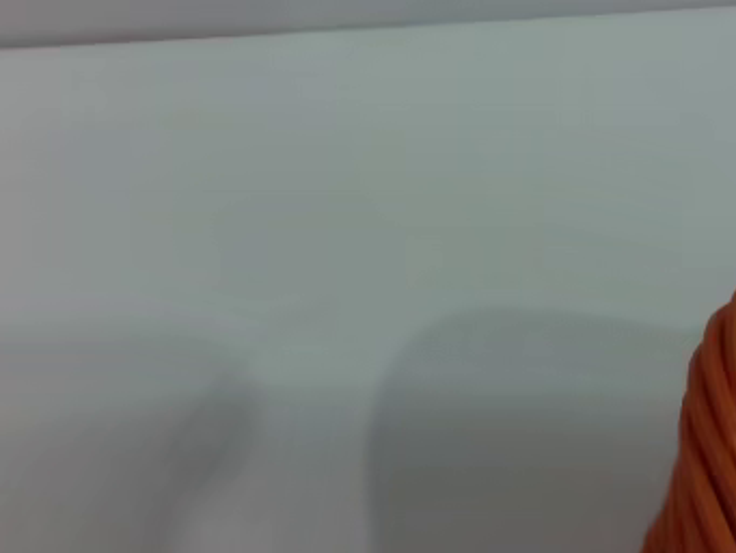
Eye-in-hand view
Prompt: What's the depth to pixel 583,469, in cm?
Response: 29.3cm

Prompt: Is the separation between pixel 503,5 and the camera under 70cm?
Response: Yes

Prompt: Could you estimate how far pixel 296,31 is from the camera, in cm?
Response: 33.6cm

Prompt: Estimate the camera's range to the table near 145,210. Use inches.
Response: 11.7in

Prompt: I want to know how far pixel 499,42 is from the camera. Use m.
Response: 0.349m

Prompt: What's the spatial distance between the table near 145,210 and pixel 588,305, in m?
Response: 0.107m

